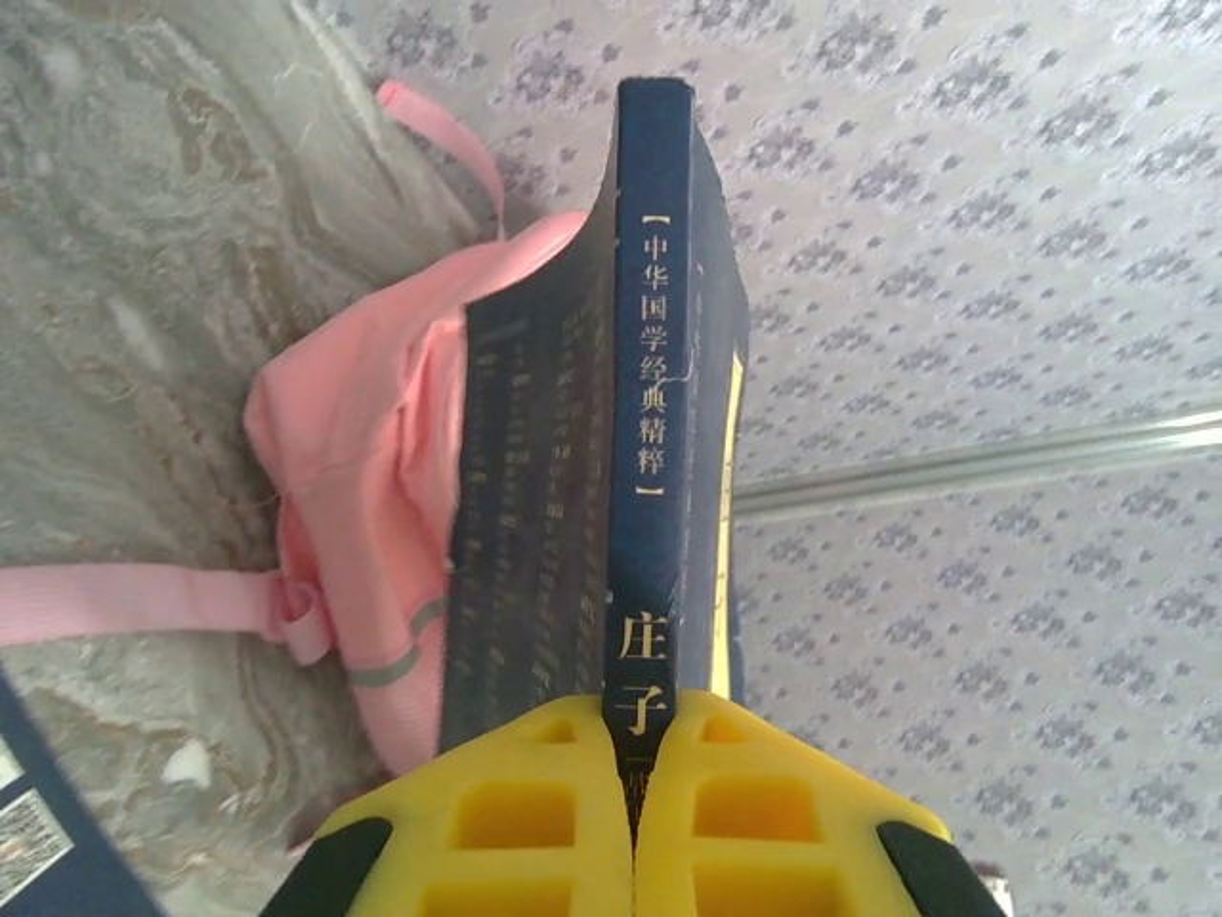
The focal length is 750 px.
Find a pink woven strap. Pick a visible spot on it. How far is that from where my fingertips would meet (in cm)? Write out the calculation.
Where the fingertips would meet: at (630, 741), depth ≈ 9.3 cm
Pink woven strap: at (417, 113), depth ≈ 52.8 cm
Forward = object depth - fingertip depth = 52.8 - 9.3 = 43.5 cm
Right of the fingertips ≈ -14.5 cm
Down from the fingertips ≈ -28.0 cm
Total distance = √(forward² + right² + down²) = √(43.5² + (-14.5)² + (-28.0)²) = 53.7 cm
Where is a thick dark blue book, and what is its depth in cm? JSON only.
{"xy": [62, 868], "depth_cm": 25.1}
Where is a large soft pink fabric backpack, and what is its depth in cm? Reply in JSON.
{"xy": [354, 415], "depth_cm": 31.2}
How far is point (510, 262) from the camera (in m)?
0.39
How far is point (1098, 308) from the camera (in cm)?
67.1
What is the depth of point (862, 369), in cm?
76.5
